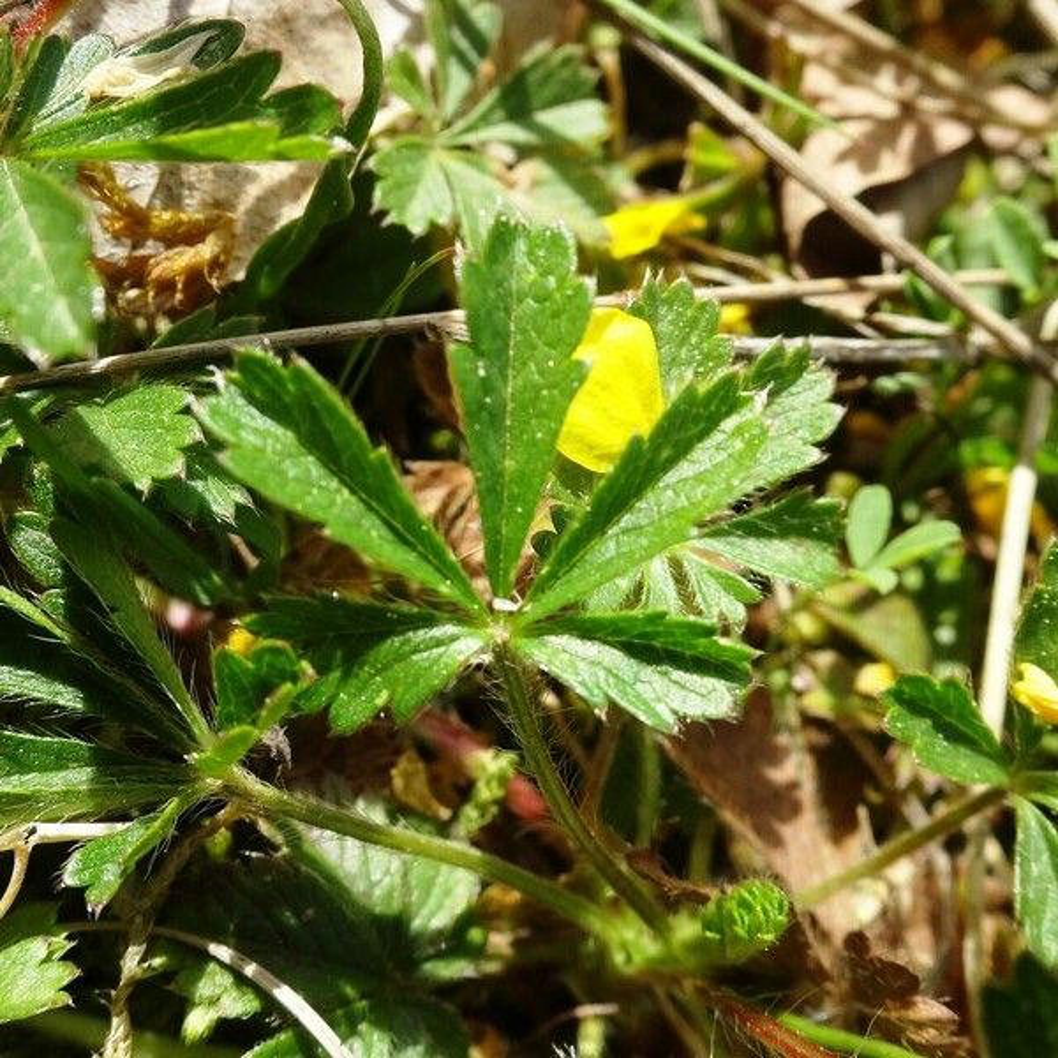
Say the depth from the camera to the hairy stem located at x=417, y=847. 9.5 cm
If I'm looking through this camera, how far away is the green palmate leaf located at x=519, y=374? 8.8 cm
